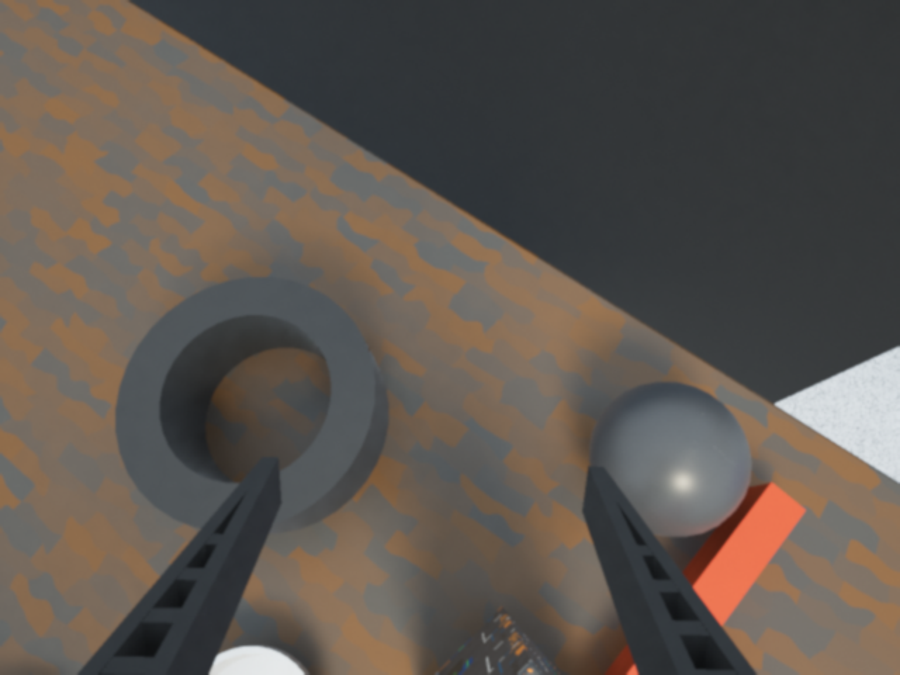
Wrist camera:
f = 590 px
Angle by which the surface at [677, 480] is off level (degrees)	25
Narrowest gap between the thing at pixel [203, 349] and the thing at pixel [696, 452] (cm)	10
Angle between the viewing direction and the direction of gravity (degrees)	20
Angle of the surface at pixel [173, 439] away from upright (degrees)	1
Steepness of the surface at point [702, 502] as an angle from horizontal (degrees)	40
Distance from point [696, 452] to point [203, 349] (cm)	22
